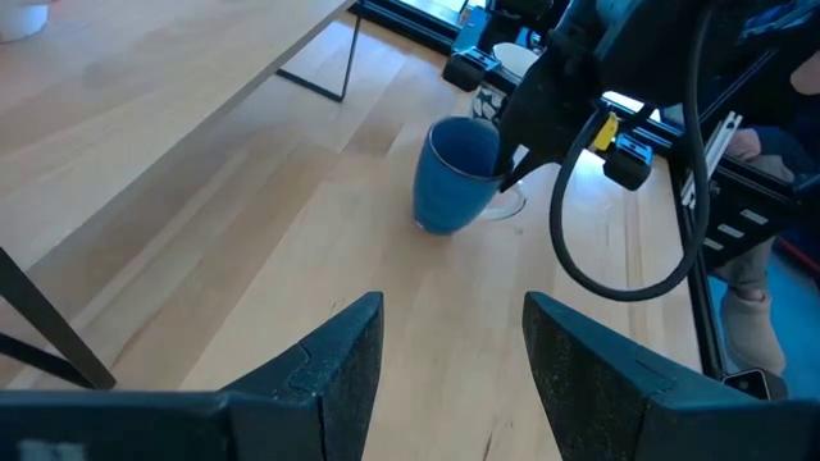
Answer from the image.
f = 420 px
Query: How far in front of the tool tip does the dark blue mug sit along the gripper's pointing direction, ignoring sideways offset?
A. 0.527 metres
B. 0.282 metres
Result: B
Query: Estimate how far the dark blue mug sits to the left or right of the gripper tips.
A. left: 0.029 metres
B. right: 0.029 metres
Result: B
